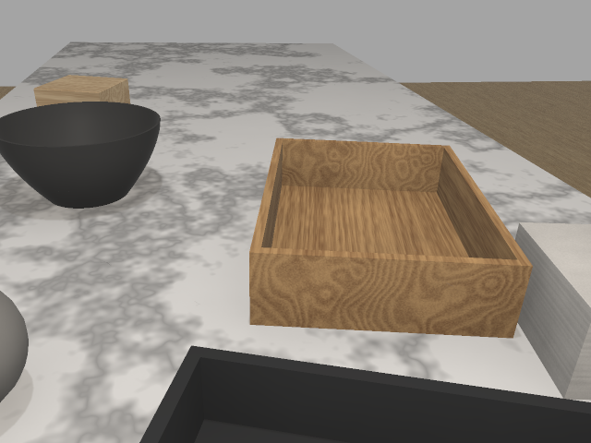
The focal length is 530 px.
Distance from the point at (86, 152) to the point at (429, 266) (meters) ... 0.224 metres
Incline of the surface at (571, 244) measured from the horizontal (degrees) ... 0 degrees
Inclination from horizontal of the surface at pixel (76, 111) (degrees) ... 78 degrees
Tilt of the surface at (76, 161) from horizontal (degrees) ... 73 degrees
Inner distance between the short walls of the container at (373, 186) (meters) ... 0.164 metres
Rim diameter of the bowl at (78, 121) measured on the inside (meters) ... 0.111 metres
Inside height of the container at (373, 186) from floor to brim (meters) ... 0.037 metres
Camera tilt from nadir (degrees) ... 63 degrees
